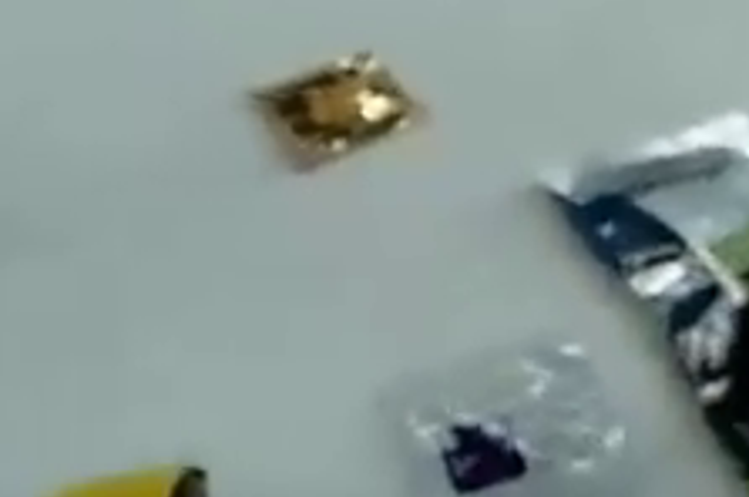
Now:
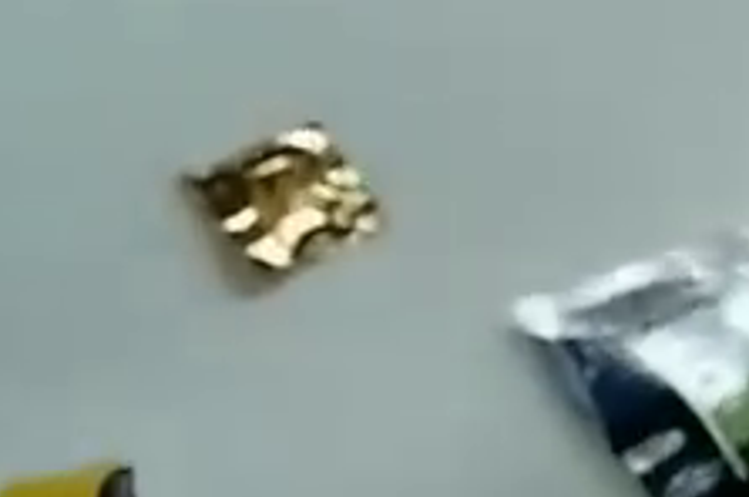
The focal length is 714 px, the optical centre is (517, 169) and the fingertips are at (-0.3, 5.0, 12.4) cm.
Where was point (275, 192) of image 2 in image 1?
[330, 99]
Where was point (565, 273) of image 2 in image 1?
[579, 148]
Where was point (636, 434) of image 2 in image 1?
[641, 266]
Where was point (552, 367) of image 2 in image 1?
[566, 216]
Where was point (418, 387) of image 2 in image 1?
[449, 233]
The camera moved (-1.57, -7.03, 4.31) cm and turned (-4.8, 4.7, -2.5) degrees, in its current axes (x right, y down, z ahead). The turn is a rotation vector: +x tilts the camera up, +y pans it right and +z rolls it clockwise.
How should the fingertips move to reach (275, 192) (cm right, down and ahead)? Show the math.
In image 1: (330, 99)
Lens distortion: small
Without the rotation = (330, 99) rotated by (4.8, -4.7, 2.5) degrees = (268, 26)
Shift in y = 26 - 192 = -166 px
Pixels from centre = 26 - 169 = -143 px
Depth = (focal length * move down - pixels from centre * move ahead) / shift = (714 * (-7.03) - (-143) * 4.31) / (-166) = (-5019.42 - (-616.33)) / (-166) = -4403.09 / (-166) = 26.5 cm
Right of the camera: about -9.4 cm
Down from the camera: about 0.9 cm
Offset = (right, down, depth) - fingertips = (-9.4, 0.9, 26.5) - (-0.3, 5.0, 12.4) = (-9.1, -4.1, 14.1) cm
Is that point where the fingertips would close? no
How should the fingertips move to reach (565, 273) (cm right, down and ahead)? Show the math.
In image 1: (579, 148)
Lens distortion: small
Without the rotation = (579, 148) rotated by (4.8, -4.7, 2.5) degrees = (523, 89)
Shift in y = 89 - 273 = -184 px
Pixels from centre = 89 - 169 = -80 px
Depth = (focal length * move down - pixels from centre * move ahead) / shift = (714 * (-7.03) - (-80) * 4.31) / (-184) = (-5019.42 - (-344.8)) / (-184) = -4674.62 / (-184) = 25.4 cm
Right of the camera = (x - centre x) * depth / focal length = (565 - 517) * 25.4 / 714 = 1.7 cm
Down from the camera = (y - centre y) * depth / focal length = (273 - 169) * 25.4 / 714 = 3.7 cm
Offset = (right, down, depth) - fingertips = (1.7, 3.7, 25.4) - (-0.3, 5.0, 12.4) = (2.0, -1.3, 13.0) cm
Is that point where the fingertips would close? no
